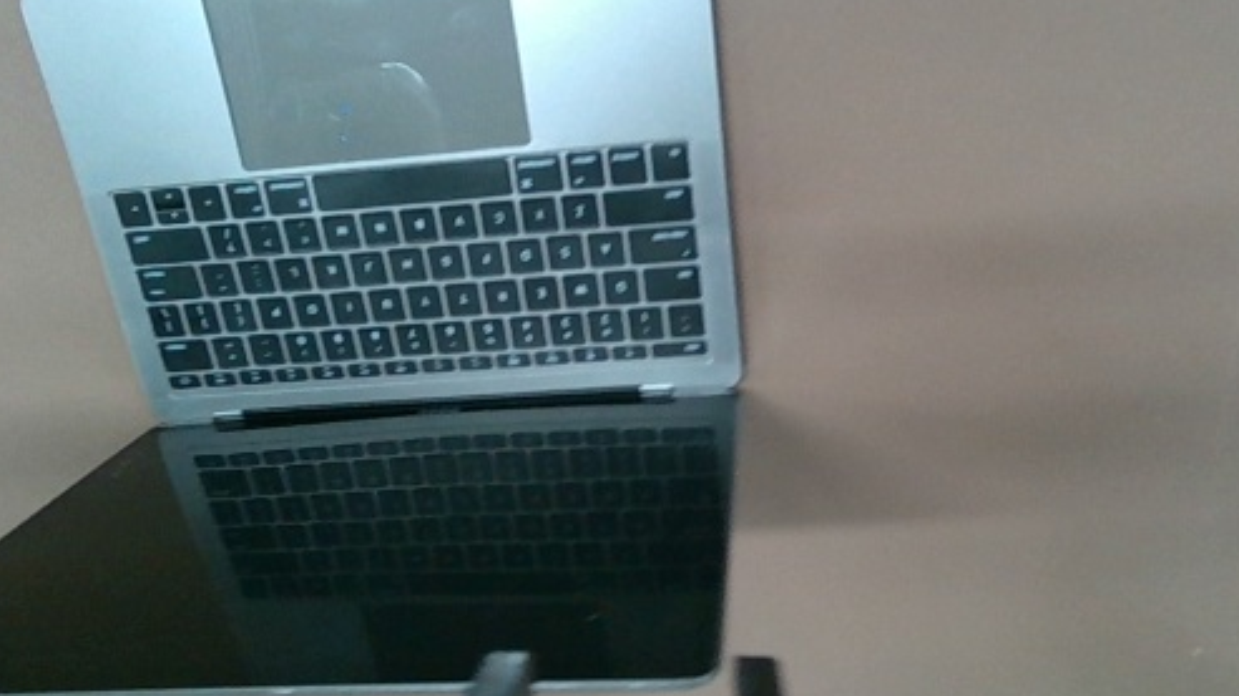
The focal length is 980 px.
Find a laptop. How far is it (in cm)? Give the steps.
Location: (418, 172)
Endpoints: (87, 208), (722, 150)
Size in the image = √((722 − 87)² + (208 − 150)²) = 638 px
Physical size ≈ 30.4 cm
Depth = focal length × physical size ÷ size in the image = 980 × 30.4 ÷ 638 = 46.7 cm
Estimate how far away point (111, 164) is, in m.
0.452
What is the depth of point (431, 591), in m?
0.341
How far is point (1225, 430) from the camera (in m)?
0.468
